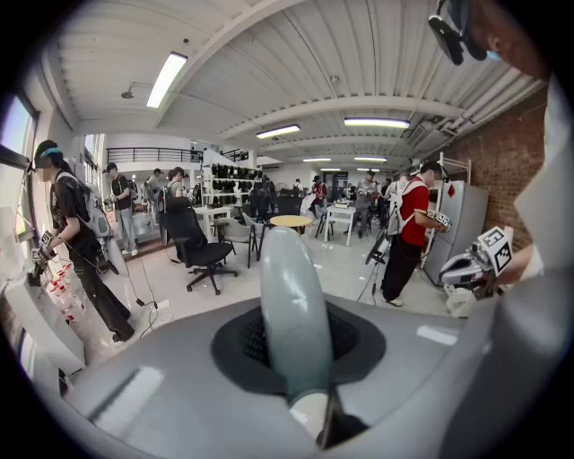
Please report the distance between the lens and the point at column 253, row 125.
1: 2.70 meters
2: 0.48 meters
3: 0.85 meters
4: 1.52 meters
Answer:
1: 2.70 meters
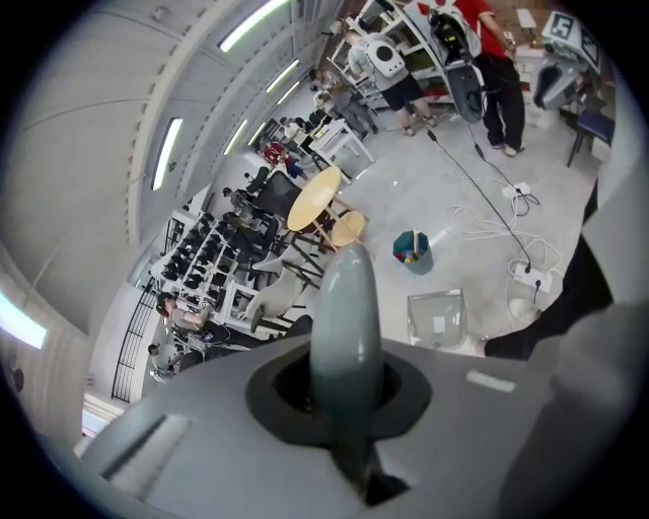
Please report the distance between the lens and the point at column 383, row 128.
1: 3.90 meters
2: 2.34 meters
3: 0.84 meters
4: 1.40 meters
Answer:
2: 2.34 meters
